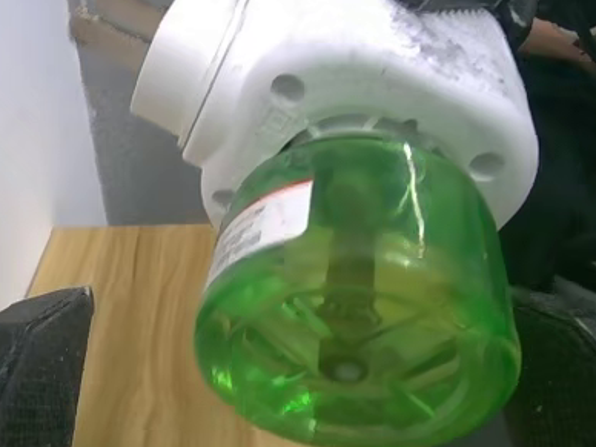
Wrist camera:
distance camera the spot at (x=412, y=131)
[centimeters] A rough figure will do.
Answer:
10
Which has more distance from the camera: the spot at (x=432, y=306) or the spot at (x=197, y=65)?
Answer:
spot at (x=197, y=65)
Distance to the spot at (x=590, y=5) exceeds distance to the spot at (x=375, y=198) by how much (centimeters)? A rough figure will do.
Answer:
22
What depth would a depth sensor at the camera report for the spot at (x=392, y=433) (centimeters)? A rough figure will do.
Answer:
9
Estimate depth: the spot at (x=225, y=23). [centimeters] A rough figure will do.
Answer:
10
